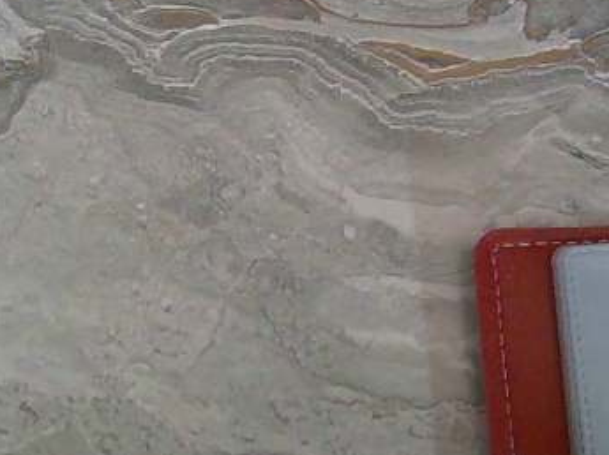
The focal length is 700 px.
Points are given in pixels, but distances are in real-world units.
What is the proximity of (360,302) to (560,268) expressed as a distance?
0.037 meters

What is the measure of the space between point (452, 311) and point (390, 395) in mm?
20

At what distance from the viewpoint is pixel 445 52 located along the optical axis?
0.466 feet

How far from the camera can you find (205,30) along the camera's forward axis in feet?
0.464

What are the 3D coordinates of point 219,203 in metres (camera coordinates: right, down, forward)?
(-0.017, -0.005, 0.136)

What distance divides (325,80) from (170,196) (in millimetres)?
39

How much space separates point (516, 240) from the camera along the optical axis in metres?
0.131

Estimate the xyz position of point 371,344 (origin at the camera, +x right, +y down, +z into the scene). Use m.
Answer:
(0.013, 0.022, 0.132)

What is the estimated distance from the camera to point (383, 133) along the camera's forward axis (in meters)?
0.139

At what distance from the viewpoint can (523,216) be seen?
0.137m

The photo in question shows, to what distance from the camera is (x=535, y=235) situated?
0.131m

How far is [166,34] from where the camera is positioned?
5.56 inches

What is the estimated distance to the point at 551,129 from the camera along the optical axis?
0.459ft

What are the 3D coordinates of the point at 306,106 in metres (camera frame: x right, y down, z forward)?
(0.000, -0.024, 0.139)

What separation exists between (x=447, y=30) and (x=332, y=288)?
0.058 metres

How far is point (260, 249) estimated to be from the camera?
0.135 meters

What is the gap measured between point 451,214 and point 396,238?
0.47 inches

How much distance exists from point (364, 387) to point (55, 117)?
8.1cm
